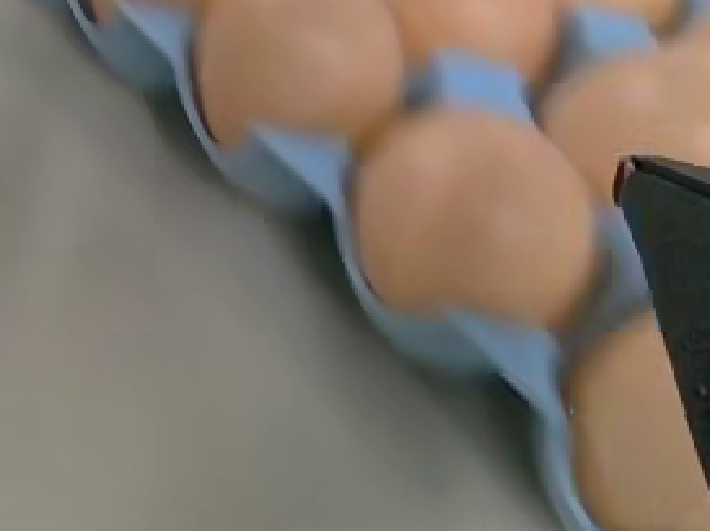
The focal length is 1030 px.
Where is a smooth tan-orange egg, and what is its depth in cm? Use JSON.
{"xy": [472, 208], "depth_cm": 16.9}
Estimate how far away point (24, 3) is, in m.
0.276
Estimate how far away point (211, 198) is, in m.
0.225
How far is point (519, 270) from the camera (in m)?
0.169
